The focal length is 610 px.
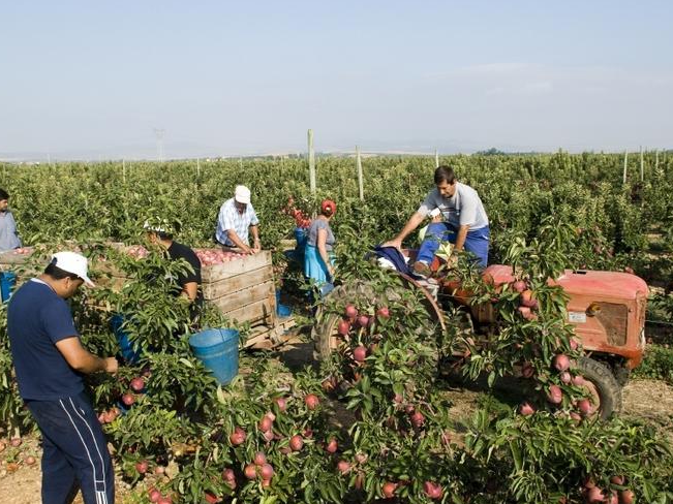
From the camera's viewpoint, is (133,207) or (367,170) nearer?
(133,207)

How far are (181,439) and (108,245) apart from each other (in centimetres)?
163

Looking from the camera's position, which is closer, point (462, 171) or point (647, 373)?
point (647, 373)

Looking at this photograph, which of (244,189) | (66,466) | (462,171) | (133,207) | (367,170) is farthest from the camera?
(367,170)

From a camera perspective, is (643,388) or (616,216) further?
(616,216)

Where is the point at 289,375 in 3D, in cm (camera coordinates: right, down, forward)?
(-46, 122, 604)

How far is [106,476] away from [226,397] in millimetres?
865

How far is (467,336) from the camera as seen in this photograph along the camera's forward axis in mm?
4592

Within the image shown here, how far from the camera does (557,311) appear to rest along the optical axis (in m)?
3.38

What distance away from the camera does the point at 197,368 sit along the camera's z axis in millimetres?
3975

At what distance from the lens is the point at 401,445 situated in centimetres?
312

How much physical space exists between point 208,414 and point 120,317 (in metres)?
1.26

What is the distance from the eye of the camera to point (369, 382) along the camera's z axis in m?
3.09

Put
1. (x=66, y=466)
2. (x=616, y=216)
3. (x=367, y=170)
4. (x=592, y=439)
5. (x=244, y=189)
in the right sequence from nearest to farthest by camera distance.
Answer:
(x=592, y=439) < (x=66, y=466) < (x=244, y=189) < (x=616, y=216) < (x=367, y=170)

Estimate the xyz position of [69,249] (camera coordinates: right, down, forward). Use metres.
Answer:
(-2.25, -0.02, 5.02)

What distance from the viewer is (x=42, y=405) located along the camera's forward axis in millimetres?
3322

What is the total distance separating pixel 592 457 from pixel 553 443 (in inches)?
6.6

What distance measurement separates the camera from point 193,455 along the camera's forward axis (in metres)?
4.03

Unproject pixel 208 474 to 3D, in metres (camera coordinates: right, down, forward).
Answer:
(-0.68, 1.17, 3.18)

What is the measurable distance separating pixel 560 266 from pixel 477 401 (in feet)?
6.95

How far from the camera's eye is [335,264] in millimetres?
3887

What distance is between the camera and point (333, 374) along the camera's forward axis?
3.58 meters

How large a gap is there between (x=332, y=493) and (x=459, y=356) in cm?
270
